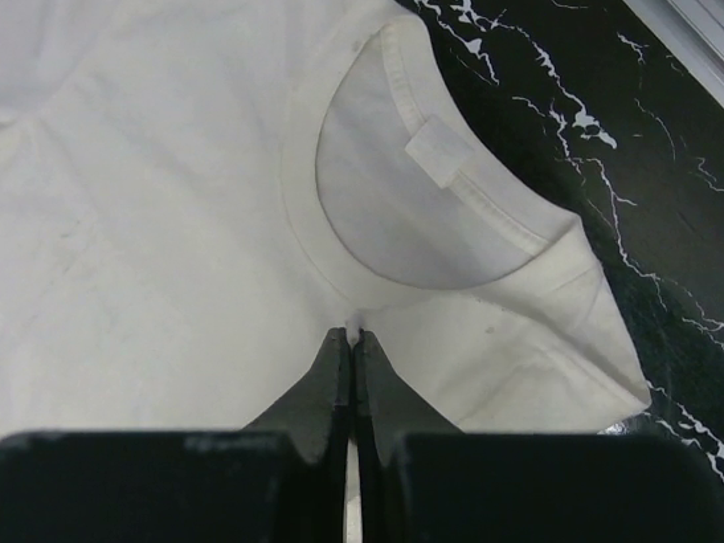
the neckline est. width: 118 millimeters
the neckline measured length: 166 millimeters
camera depth of the cloth: 320 millimeters
